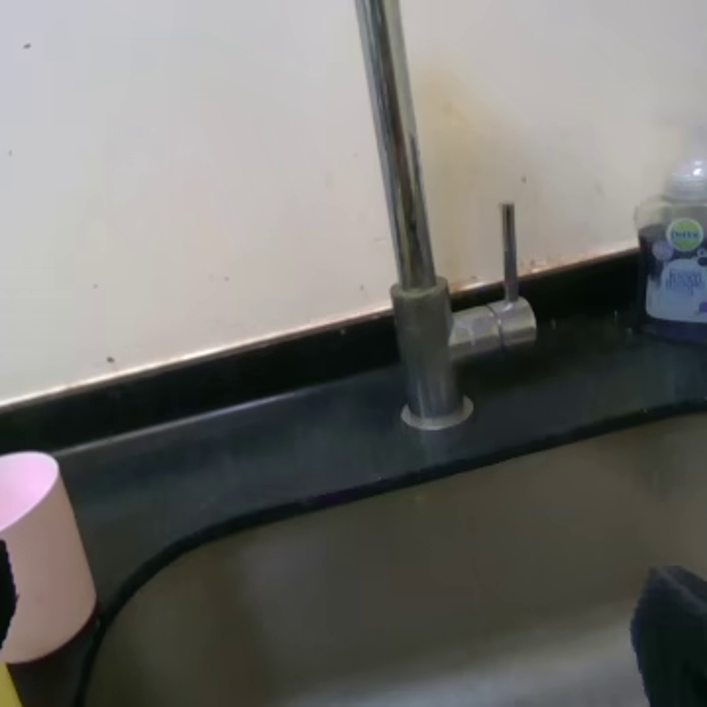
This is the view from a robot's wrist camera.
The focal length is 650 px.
> If this image is rotated 90 degrees counterclockwise, would the tap end up above or below the gripper?
Above
> A person stands in front of the camera, facing it. Which of their hands, right or left, is farther from the pink cup?
Left
> Would pushing the pink cup toward the tap send it rightward in this image?
Yes
> Suppose the picture is drawn on a screen starting at its bottom row. Which shows up first, the pink cup or the tap?
The pink cup
